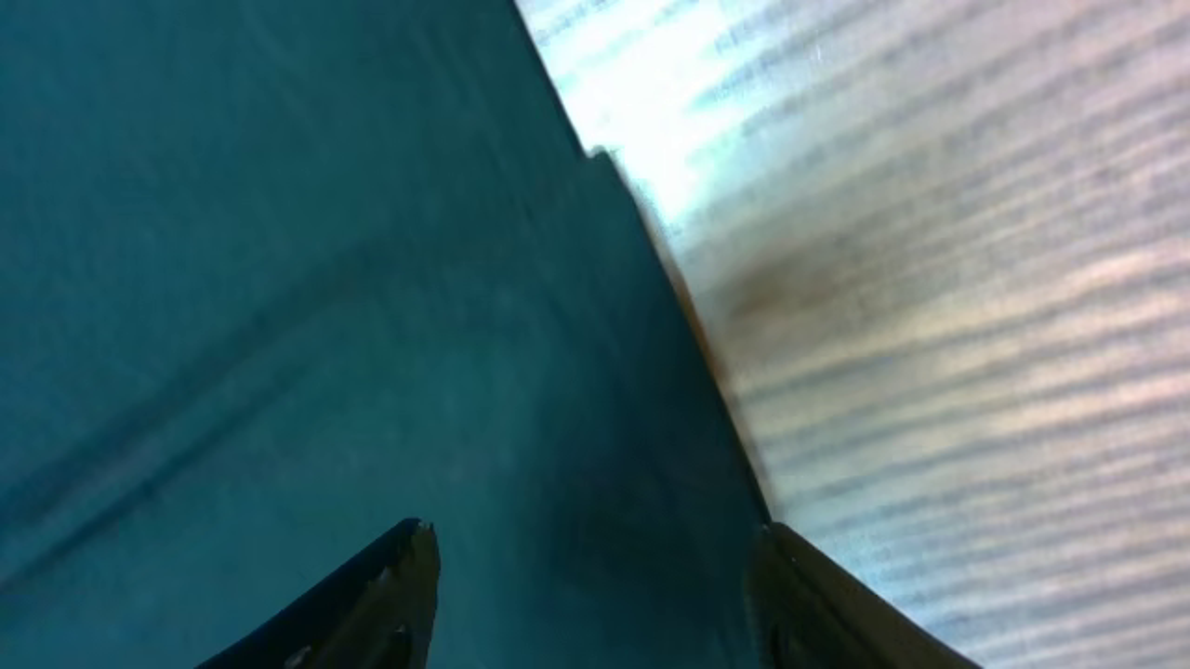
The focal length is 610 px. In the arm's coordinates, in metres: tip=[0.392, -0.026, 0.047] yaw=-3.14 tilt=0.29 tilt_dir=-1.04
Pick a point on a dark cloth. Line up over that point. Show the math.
Dark cloth: pixel (344, 333)
Spot straight below the gripper: (623, 435)
Offset right in the picture ≈ -0.073 m
Offset up in the picture ≈ 0.023 m
Picture right, in the arm's axes = (cos(yaw), sin(yaw)) = (cos(-3.14), sin(-3.14)) = (-1.000, -0.002)
Picture up, in the arm's axes = (-sin(yaw), cos(yaw)) = (0.002, -1.000)
Move = offset right × picture right + offset up × picture up = -0.073 × (-1.000, -0.002) + 0.023 × (0.002, -1.000) = (0.073, -0.023) m
New position = tip + move = (0.392, -0.026) + (0.073, -0.023) = (0.465, -0.049) m
Length of the move = √(0.073² + (-0.023)²) = 0.077 m
Lined up to begin with (within 0.02 m)? 0.077 ≥ 0.02, so no
